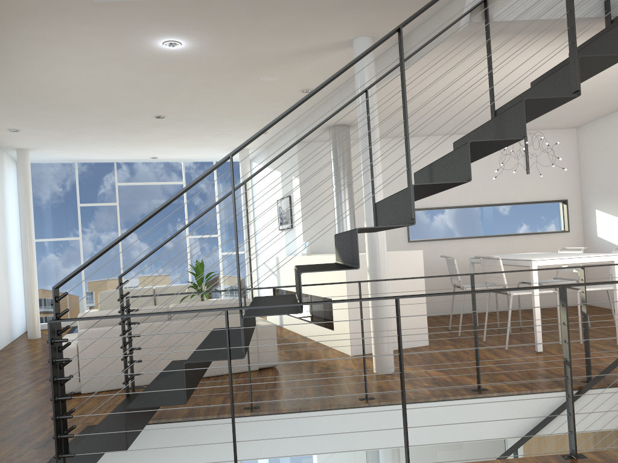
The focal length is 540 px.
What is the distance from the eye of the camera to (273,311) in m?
2.30

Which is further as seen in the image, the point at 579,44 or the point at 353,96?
the point at 353,96

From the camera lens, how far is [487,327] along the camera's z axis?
214 inches

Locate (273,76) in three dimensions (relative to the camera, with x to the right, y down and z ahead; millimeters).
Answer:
(-305, -1439, 4545)

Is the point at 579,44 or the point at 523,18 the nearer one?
the point at 523,18

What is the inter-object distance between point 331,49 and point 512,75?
1.48 m

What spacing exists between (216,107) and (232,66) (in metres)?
1.22

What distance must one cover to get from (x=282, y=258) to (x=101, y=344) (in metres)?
2.75

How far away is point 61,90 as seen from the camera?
4.58 meters

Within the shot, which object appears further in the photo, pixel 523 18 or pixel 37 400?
pixel 37 400

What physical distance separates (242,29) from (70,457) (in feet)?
8.98

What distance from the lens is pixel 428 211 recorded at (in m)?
6.63

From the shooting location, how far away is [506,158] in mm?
6593

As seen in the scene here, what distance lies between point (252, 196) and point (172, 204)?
128 centimetres

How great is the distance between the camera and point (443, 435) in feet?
10.3

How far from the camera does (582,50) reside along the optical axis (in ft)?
8.65

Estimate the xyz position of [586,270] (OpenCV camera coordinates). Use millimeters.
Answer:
(3432, 316, 6622)

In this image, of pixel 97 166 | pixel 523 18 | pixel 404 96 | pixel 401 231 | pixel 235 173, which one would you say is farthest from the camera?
pixel 235 173

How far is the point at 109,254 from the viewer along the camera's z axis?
8044 millimetres

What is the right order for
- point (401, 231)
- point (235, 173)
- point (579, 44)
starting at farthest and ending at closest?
point (235, 173), point (401, 231), point (579, 44)

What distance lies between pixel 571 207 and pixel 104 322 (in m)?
5.58

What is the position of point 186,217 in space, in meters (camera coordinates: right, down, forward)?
(-1.92, -0.44, 8.41)

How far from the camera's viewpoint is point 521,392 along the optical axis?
317 cm
